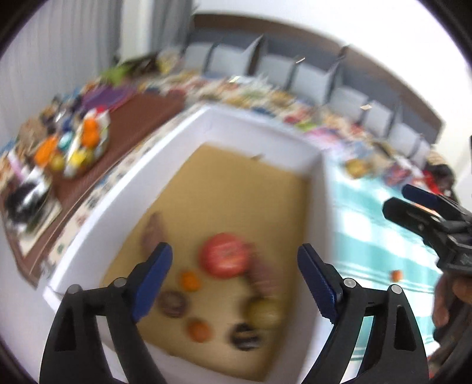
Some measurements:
1. Let me know whether the apple near column 226, row 255 exceeds 4.5 centimeters in width.
[A] No
[B] Yes
B
2. How far is the apple near column 226, row 255 from me, looking through this camera?
[A] 14.9 centimeters
[B] 22.5 centimeters
B
3. Find the distance between the teal checked cloth near column 368, row 235 and the camera.
[A] 135.1 centimeters
[B] 34.9 centimeters
[C] 68.6 centimeters
[D] 266.0 centimeters
B
4. How far is the white box near column 319, row 189 from where the picture was taken?
[A] 34.1 centimeters
[B] 68.3 centimeters
A
